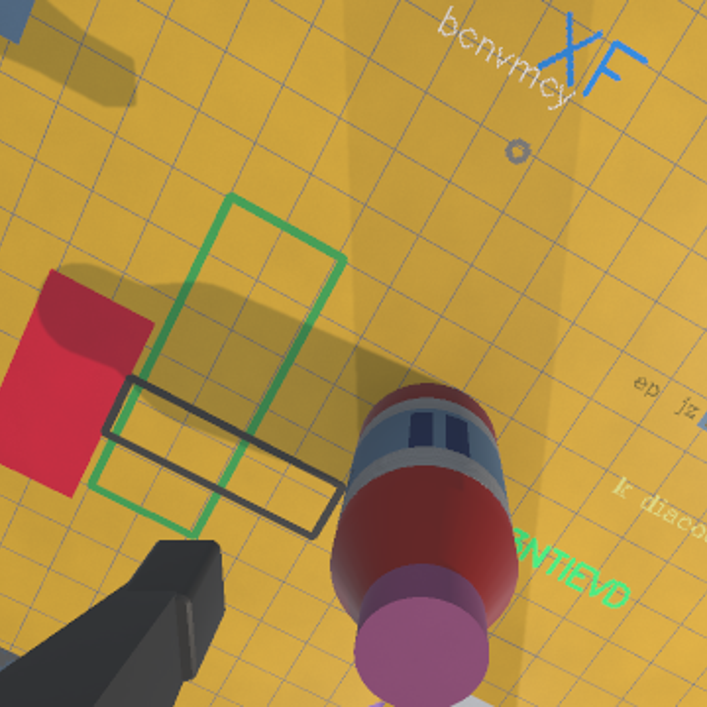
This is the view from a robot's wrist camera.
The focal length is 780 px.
How deep is the bottle relative to the fingertips, in the gripper's pointing direction, in cm? Round it.
Roughly 6 cm ahead of the tips.
Within 2.8 cm, is the end effector aimed at pixel x=370, y=544? Yes or no?
No.
Is pixel x=499, y=668 within a radius of 30 cm around the gripper fingertips? Yes or no?
Yes.
Looking at the gripper, is the bottle off to its left or its right?
From what I can see, left.
How far in front of the end effector tip, along its axis, is pixel x=370, y=544, in cm? Round it.
About 7 cm along the axis.
